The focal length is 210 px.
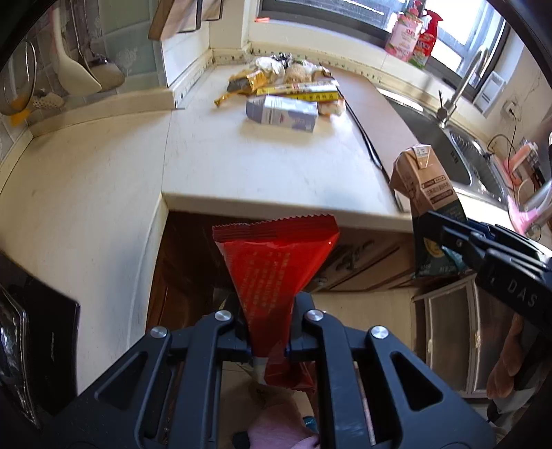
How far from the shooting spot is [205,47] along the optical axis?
1.414 feet

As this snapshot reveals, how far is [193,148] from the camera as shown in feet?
1.00

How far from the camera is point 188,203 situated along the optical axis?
0.27 metres

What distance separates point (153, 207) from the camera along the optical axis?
0.25m

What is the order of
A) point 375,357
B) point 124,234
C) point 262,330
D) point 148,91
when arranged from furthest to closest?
point 148,91 > point 124,234 > point 262,330 > point 375,357

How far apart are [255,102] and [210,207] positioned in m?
0.20

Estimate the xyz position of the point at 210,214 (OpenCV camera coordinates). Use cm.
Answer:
(-8.8, -0.6, 29.3)

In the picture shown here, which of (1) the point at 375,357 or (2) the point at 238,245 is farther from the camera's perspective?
(2) the point at 238,245

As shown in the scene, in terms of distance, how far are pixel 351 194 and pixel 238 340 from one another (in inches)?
10.61

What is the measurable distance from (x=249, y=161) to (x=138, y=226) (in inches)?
7.02

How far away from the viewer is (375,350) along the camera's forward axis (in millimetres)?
56

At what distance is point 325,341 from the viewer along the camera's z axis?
0.208ft

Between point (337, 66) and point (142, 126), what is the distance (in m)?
0.65

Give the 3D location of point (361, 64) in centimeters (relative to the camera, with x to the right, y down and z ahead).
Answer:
(32.0, -55.5, 57.3)

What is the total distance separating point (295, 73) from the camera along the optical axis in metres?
0.41

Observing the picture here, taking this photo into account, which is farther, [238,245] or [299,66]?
[299,66]

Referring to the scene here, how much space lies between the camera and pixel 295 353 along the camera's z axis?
2.61 inches
